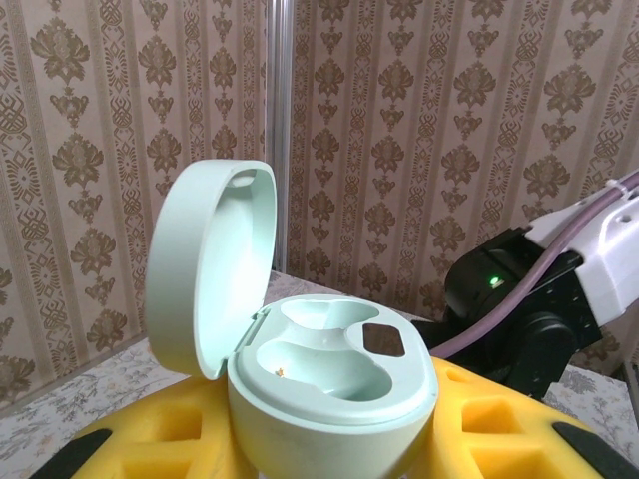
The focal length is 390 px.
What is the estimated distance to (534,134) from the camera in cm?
63.2

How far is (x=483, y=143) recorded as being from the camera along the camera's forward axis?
67.4 cm

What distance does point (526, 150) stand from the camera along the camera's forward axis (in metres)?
0.64

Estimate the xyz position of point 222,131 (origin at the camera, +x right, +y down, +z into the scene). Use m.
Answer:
(-0.194, -0.210, 0.748)

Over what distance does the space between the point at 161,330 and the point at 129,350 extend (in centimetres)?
63.2

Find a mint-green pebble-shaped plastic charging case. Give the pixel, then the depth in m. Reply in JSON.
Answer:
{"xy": [329, 369], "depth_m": 0.079}

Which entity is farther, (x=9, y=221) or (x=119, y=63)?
(x=119, y=63)

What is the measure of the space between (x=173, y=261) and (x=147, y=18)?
2.111ft

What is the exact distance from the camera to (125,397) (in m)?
0.52

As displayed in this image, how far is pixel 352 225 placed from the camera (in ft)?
2.79

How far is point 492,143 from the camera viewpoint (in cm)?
66.7

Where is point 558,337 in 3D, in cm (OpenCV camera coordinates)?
(12.9, 5.3, 21.1)

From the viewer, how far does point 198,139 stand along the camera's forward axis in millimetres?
701

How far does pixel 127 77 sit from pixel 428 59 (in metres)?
0.49

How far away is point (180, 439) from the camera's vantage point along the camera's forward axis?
0.07 meters

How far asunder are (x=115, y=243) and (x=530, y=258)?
0.58 m

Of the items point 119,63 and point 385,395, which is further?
point 119,63

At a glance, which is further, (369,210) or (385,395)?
(369,210)
